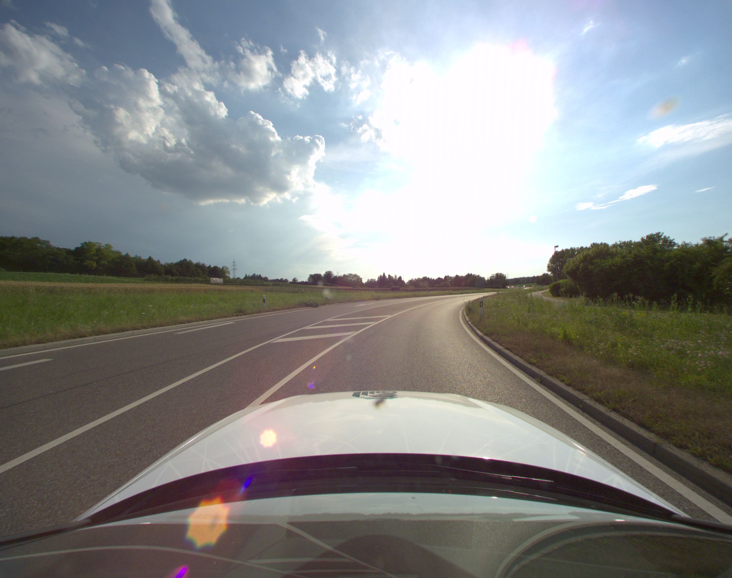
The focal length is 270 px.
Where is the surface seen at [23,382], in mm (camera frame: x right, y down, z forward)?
(-5521, 1493, 4353)

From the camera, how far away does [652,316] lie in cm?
787

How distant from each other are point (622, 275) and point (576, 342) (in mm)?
15552

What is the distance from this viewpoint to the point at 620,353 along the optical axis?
15.5 ft

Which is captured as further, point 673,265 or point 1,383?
point 673,265

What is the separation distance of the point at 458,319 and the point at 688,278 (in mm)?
10765

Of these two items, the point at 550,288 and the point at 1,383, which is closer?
the point at 1,383

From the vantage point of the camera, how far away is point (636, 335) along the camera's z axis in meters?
5.52

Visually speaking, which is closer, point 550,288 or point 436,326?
point 436,326

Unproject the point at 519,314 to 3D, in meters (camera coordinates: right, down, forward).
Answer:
(5.54, 0.99, 10.20)

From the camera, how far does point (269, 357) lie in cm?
608

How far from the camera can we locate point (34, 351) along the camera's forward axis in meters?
6.44

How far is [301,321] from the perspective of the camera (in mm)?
12966

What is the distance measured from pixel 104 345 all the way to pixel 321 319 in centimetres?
799

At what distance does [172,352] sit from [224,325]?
5093 mm

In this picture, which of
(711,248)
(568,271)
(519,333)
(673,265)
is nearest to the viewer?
(519,333)

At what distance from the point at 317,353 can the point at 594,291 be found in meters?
22.9

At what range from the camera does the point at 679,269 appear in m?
13.3

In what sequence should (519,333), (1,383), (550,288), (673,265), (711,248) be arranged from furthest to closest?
(550,288) > (673,265) > (711,248) > (519,333) > (1,383)

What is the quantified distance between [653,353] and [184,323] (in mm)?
13542

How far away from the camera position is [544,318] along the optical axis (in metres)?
8.62

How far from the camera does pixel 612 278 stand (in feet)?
57.4

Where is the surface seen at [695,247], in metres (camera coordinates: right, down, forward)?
(16.68, -2.03, 14.08)
